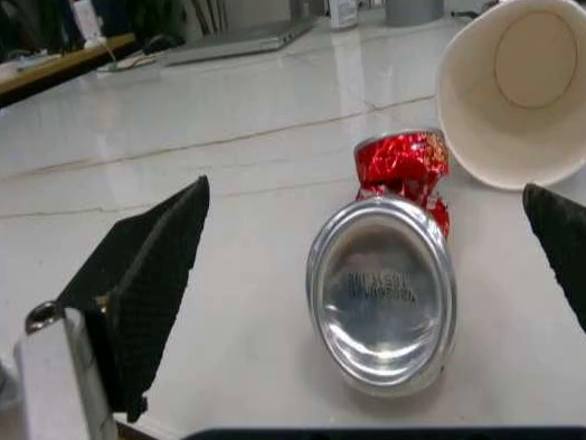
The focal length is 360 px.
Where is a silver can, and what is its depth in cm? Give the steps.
Location: (380, 288)
Edges: (308, 296), (455, 296)
Span in the image = 455 - 308 = 147 px
Actual span ≈ 5.4 cm
Depth = focal length · actual span / span in the image = 360 · 5.4 / 147 = 13.2 cm
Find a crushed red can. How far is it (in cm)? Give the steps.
Location: (405, 162)
Edges: (361, 183), (439, 182)
Span in the image = √((439 - 361)² + (183 - 182)²) = 78 px
Actual span ≈ 4.3 cm
Depth = focal length · actual span / span in the image = 360 · 4.3 / 78 = 19.8 cm
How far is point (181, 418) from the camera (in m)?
0.15
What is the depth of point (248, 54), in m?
0.70
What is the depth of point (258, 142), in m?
0.36
